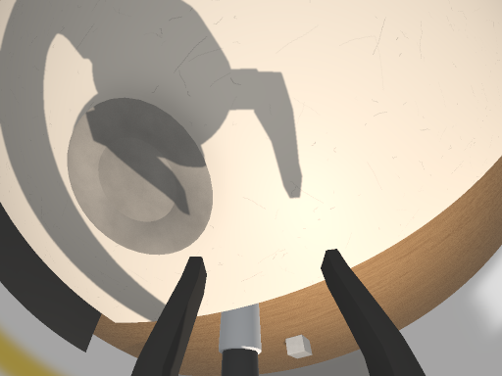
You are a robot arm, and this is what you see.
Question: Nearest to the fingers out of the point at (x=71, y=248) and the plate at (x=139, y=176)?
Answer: The plate at (x=139, y=176)

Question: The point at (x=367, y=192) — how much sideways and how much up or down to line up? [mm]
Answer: 100 mm to the right, then 26 mm up

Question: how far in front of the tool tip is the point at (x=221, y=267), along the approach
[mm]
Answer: About 53 mm

